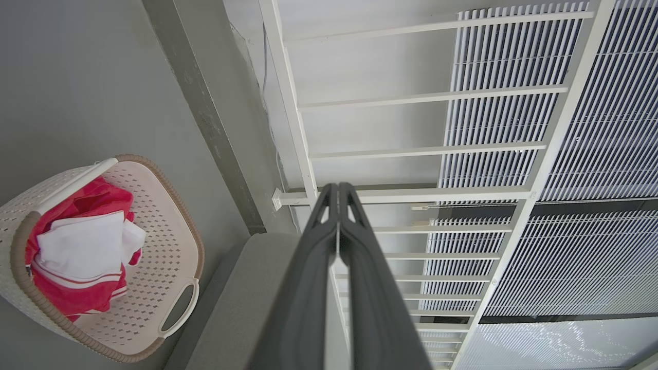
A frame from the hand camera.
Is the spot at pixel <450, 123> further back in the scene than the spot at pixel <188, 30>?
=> yes
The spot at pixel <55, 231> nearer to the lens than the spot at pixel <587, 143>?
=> yes
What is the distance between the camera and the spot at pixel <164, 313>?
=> 17.0 inches
